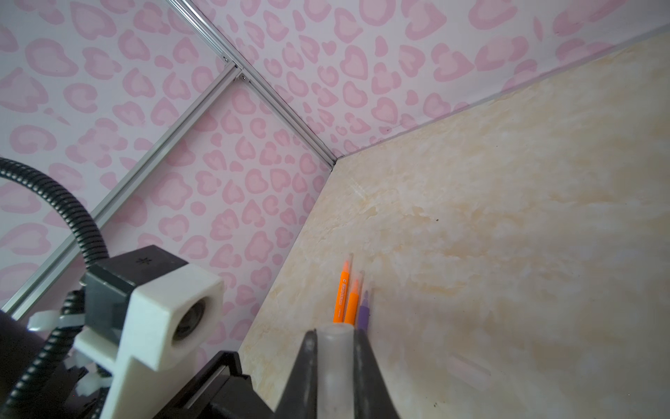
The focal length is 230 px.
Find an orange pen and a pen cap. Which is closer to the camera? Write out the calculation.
Orange pen: pixel (340, 300), depth ~ 40.3 cm
Pen cap: pixel (333, 335), depth ~ 8.3 cm
Compare the depths: 8.3 < 40.3
Closer: pen cap
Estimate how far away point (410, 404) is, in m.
0.257
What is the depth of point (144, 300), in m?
0.090
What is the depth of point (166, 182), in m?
0.581
